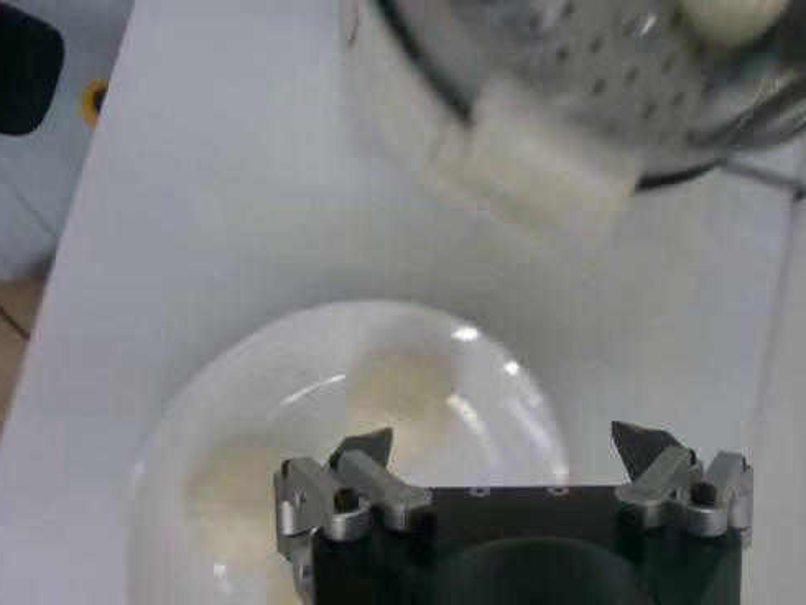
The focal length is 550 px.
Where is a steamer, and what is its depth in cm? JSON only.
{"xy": [609, 83], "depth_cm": 31.4}
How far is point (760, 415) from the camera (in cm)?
51.1
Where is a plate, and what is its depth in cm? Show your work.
Pixel: (183, 428)
Opposite edges: (130, 533), (514, 358)
Size in pixels = √((514 − 130)² + (533 − 358)²) = 422 px
Physical size ≈ 27.1 cm
Distance from the camera = focal length × physical size ÷ size in pixels = 550 × 27.1 ÷ 422 = 35.3 cm
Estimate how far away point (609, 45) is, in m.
0.31
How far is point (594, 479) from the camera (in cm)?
45.9
